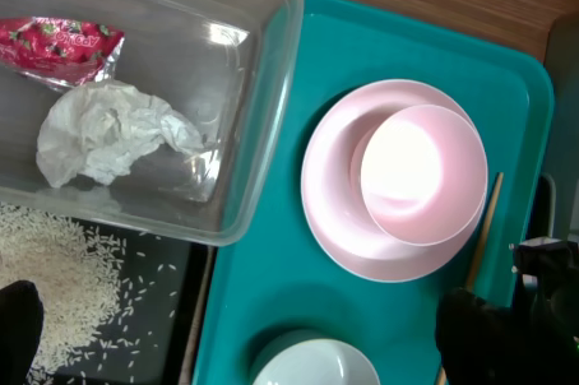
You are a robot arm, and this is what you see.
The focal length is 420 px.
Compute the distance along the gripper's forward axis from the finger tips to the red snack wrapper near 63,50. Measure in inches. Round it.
approximately 10in
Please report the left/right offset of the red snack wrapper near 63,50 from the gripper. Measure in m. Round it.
0.14m to the left
